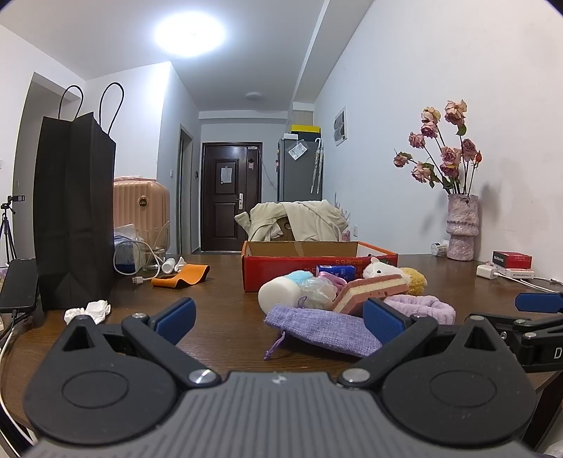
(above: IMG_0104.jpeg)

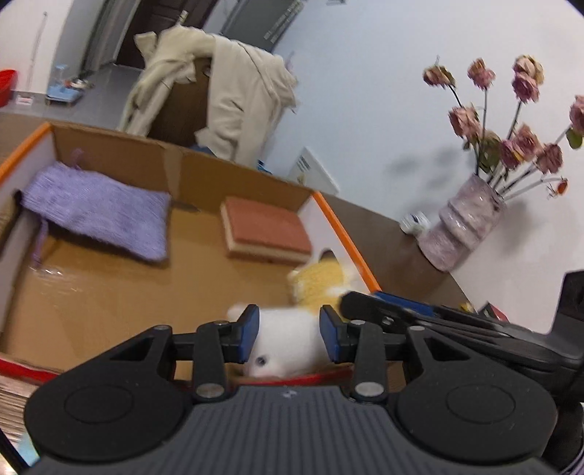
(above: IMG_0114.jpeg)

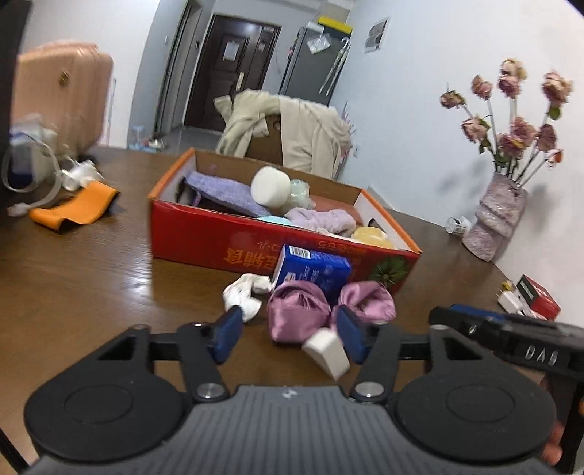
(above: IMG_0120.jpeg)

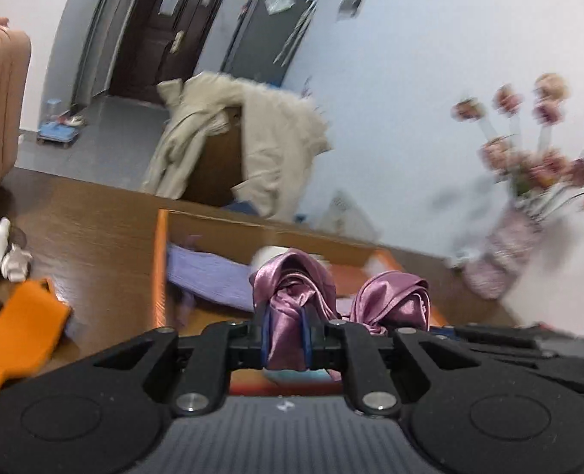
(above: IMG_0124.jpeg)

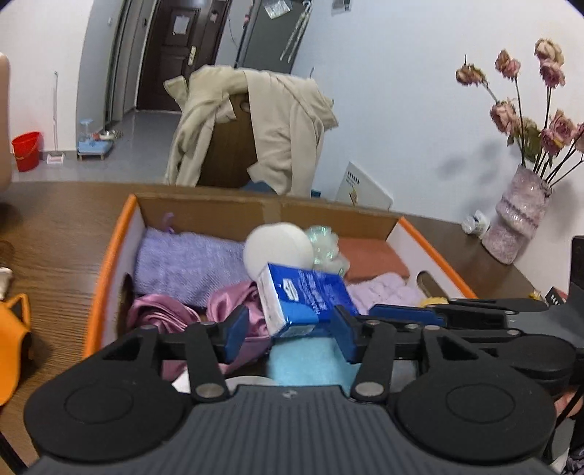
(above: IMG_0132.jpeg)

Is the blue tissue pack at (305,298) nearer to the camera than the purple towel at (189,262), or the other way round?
blue tissue pack
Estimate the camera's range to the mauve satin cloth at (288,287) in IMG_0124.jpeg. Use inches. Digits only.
5.9
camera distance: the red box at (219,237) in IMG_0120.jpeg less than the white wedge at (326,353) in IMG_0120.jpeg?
No.
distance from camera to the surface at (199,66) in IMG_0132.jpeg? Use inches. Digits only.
133.1
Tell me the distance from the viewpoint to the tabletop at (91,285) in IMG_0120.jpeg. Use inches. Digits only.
8.4
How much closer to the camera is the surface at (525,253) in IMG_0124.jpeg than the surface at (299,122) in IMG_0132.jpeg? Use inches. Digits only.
9.2
